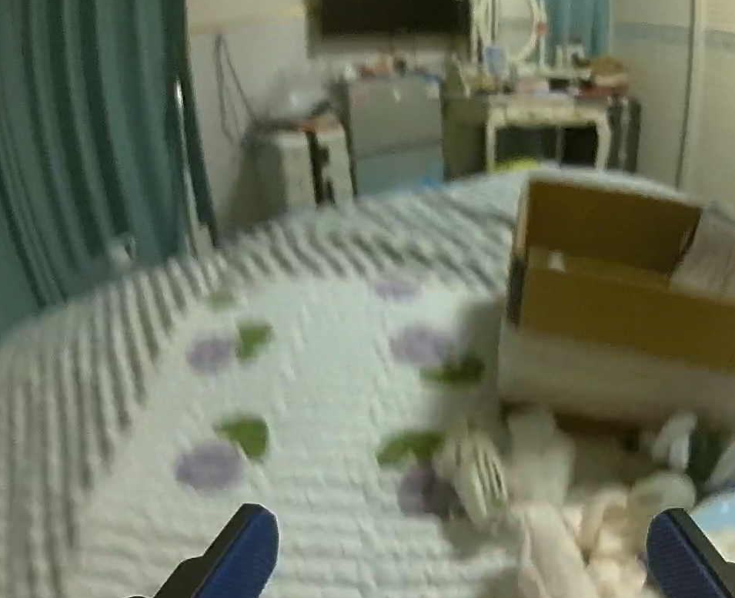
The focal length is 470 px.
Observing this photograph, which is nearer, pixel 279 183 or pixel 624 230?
pixel 624 230

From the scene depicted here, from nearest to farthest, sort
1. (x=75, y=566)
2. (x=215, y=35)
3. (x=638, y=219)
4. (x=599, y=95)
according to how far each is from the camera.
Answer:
(x=75, y=566) < (x=638, y=219) < (x=215, y=35) < (x=599, y=95)

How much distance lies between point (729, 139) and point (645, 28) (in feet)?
2.58

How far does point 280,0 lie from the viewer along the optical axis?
5.488ft

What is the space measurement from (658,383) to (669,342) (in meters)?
0.03

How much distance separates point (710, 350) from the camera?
7.39 inches

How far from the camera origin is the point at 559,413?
0.24 m

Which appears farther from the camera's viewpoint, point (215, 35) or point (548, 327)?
point (215, 35)

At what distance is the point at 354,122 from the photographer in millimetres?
1649

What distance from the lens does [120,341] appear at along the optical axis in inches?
14.06

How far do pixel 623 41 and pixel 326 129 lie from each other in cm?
183.0

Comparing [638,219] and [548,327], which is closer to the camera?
[548,327]

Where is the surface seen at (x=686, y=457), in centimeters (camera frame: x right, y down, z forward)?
(15.3, 7.3, 18.3)

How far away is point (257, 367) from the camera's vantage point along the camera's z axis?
0.32 meters

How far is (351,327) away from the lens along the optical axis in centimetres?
34.4

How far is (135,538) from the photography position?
0.704ft

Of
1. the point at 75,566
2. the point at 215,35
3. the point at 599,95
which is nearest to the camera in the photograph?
the point at 75,566

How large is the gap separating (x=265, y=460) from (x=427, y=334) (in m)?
0.14

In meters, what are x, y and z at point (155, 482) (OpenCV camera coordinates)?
(-0.130, 0.100, 0.247)

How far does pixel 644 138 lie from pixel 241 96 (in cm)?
204.6

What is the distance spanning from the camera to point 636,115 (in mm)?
2056

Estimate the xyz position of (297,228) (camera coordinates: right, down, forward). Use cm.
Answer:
(-7.4, -7.4, 49.2)

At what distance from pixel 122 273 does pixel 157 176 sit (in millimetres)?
605
